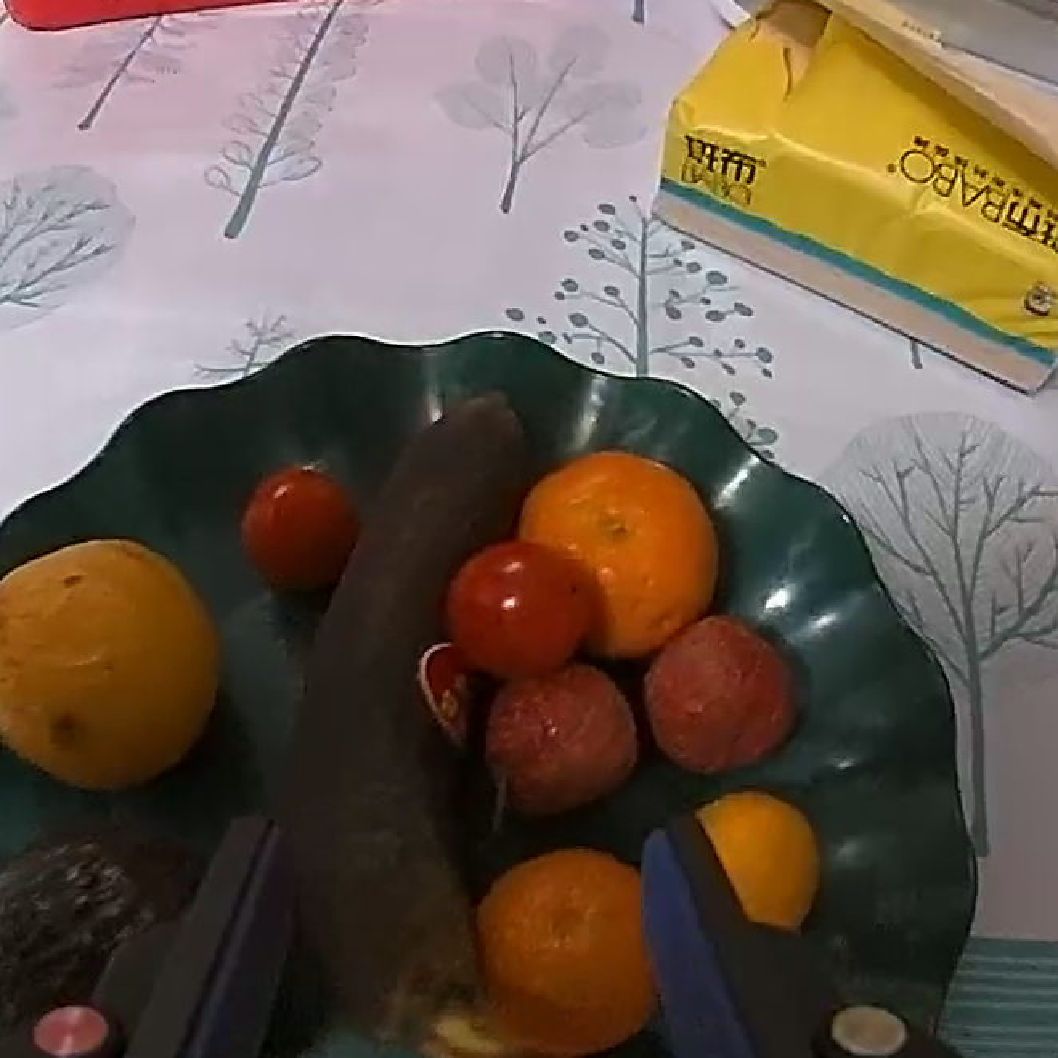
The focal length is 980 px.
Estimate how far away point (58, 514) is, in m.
0.228
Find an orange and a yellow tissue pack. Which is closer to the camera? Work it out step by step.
Orange: at (625, 516), depth ≈ 20.3 cm
Yellow tissue pack: at (903, 182), depth ≈ 23.3 cm
Compare the depths: 20.3 < 23.3
Answer: orange
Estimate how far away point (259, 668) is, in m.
0.229
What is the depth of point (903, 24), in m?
0.217
